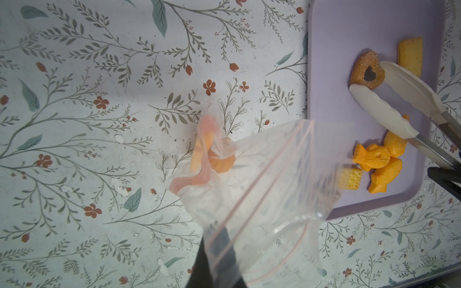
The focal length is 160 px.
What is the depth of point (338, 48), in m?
0.216
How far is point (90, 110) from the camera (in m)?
0.183
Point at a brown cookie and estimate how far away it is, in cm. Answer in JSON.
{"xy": [367, 75], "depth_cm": 22.3}
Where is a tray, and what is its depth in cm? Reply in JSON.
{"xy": [351, 26], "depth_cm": 21.4}
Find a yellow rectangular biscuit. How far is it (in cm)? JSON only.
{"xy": [351, 174], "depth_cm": 25.2}
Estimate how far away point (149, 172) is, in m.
0.205
